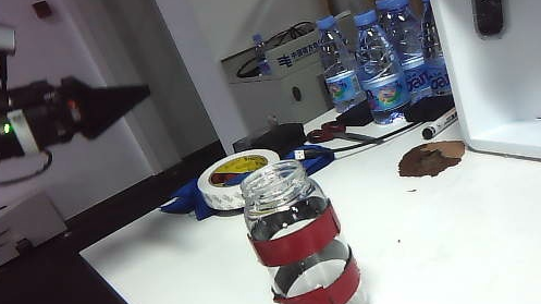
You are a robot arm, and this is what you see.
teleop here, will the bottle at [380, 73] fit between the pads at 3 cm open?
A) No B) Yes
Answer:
A)
